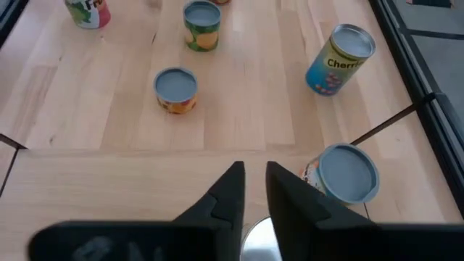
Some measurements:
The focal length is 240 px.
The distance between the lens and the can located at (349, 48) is 13.3 in.
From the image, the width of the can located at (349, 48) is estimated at 2.4 in.
